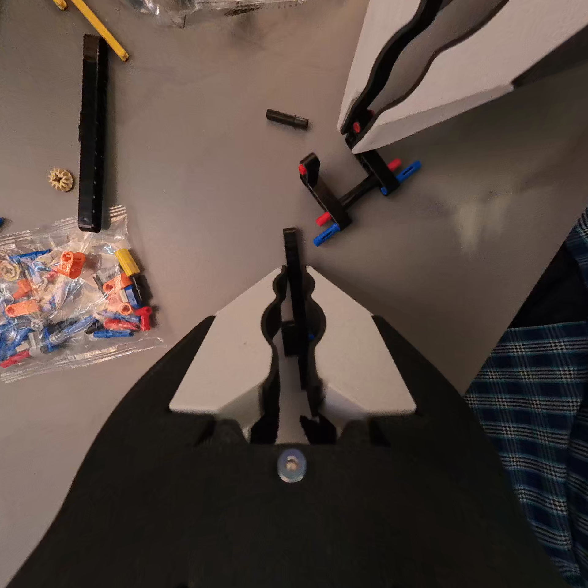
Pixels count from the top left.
the thin black beam at x=291, y=248 distance to camera ... 14.7cm
real distance the spot at pixel x=278, y=247 to the small black assembly at x=331, y=205 ... 4.0cm
Euclidean distance the long black beam at x=92, y=133 to the thin black beam at x=291, y=248 ... 12.6cm
the plaid sleeve at x=540, y=413 depth from viewpoint ... 17.3cm
estimated depth of the small black assembly at x=331, y=205 ... 13.7cm
depth of the tan gear at x=61, y=179 ... 14.4cm
